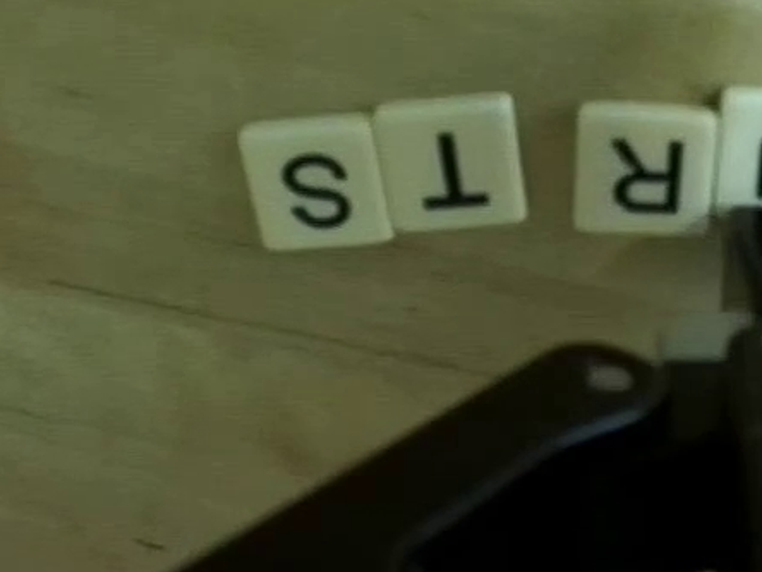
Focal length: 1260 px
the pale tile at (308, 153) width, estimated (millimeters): 19
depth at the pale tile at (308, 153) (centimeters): 17.2
